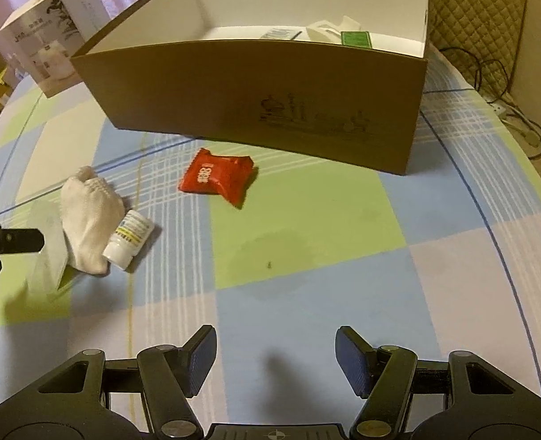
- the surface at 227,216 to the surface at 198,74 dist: 0.12 m.
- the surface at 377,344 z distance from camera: 0.20 m.
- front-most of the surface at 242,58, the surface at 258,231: The surface at 242,58.
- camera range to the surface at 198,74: 0.25 m.
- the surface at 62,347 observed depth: 0.24 m.
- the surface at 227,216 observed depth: 0.28 m.
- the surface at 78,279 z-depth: 0.27 m.
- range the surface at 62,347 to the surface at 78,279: 0.07 m.
